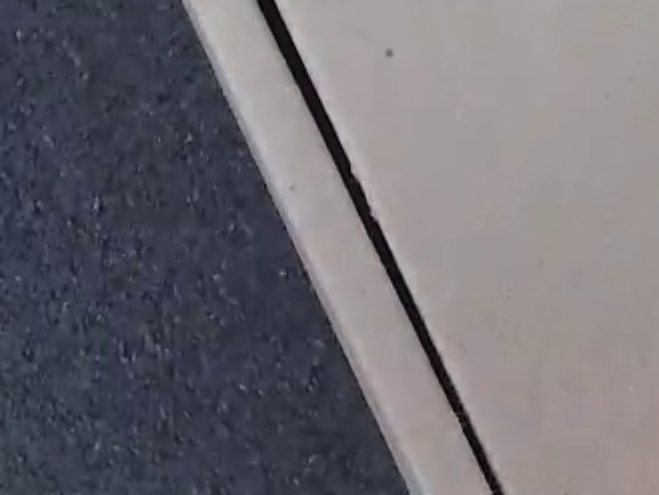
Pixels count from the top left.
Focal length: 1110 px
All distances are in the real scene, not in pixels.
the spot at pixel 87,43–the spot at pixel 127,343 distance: 0.054 m
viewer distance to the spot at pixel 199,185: 0.193 m
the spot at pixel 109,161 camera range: 0.192 m
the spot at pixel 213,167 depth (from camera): 0.193 m
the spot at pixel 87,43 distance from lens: 0.191 m
